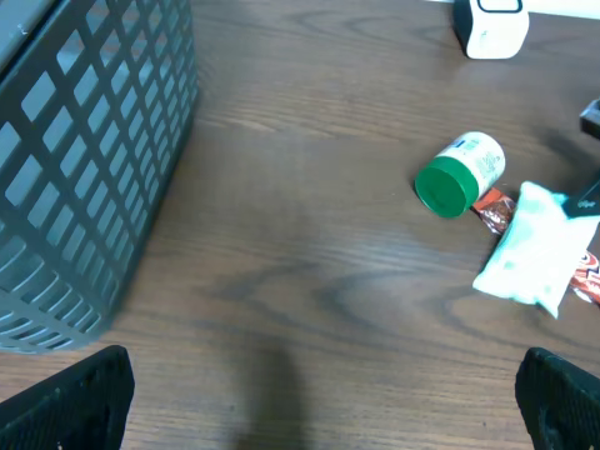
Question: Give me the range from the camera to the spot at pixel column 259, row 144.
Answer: I'd say 505 mm.

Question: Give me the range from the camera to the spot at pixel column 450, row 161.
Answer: I'd say 416 mm.

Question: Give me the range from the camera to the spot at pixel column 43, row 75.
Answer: I'd say 215 mm.

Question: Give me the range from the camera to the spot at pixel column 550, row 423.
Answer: I'd say 79 mm.

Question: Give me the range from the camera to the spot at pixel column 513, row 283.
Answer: I'd say 417 mm.

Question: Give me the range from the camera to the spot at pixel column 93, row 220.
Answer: I'd say 288 mm.

